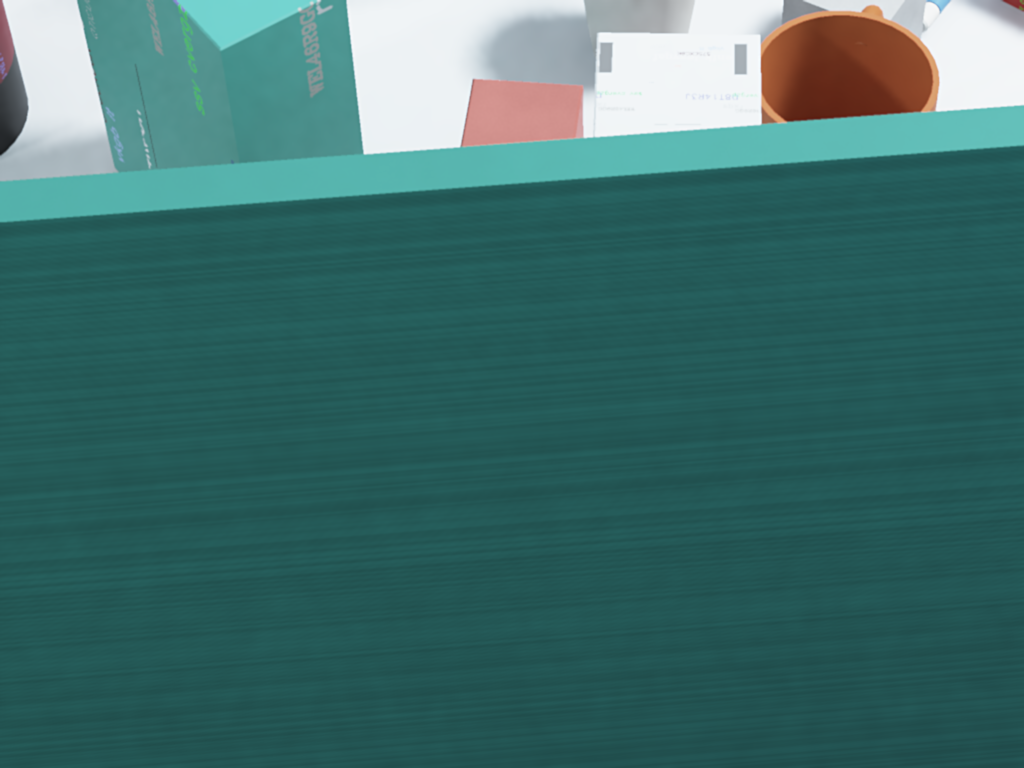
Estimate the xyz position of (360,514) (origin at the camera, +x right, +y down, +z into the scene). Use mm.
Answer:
(-63, 55, 1063)

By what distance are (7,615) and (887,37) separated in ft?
1.533

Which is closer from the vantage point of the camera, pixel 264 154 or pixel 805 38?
pixel 264 154

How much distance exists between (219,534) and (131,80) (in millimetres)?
218

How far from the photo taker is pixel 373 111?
125.6cm

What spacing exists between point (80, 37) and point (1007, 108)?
0.552 m

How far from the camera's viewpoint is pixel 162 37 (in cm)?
106.8

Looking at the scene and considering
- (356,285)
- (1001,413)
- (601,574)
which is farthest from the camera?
(601,574)

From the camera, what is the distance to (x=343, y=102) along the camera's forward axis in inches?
42.50

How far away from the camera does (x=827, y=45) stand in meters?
1.155

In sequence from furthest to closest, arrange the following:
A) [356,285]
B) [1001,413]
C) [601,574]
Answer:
1. [601,574]
2. [1001,413]
3. [356,285]

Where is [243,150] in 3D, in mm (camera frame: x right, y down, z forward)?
(-112, -98, 1061)

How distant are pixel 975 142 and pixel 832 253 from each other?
71 millimetres

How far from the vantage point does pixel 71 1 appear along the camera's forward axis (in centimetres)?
131.2

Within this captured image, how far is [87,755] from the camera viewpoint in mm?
1201

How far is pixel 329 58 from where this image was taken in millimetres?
1055

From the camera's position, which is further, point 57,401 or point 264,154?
point 264,154

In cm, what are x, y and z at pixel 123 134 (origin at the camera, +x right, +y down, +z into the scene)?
(-18.3, -11.8, 119.5)

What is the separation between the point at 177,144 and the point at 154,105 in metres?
0.020

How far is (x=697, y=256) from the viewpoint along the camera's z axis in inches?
37.30

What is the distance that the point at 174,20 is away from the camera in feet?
3.423
